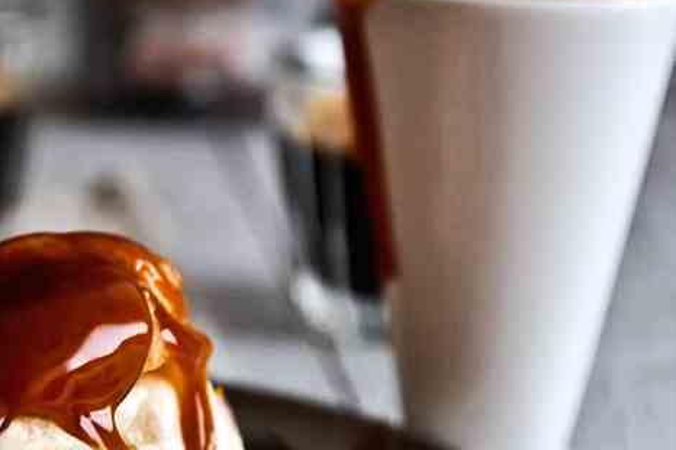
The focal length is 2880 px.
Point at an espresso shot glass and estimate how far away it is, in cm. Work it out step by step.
Pixel: (325, 192)
Edges: (302, 35), (345, 340)
Size in the image = sqrt((345 - 302)**2 + (340 - 35)**2) = 308 px
Physical size ~ 7.6 cm
Distance = focal length * physical size / size in the image = 2880 * 7.6 / 308 = 71.1 cm
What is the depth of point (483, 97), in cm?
58.9
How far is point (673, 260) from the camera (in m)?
0.775
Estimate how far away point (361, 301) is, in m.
0.705
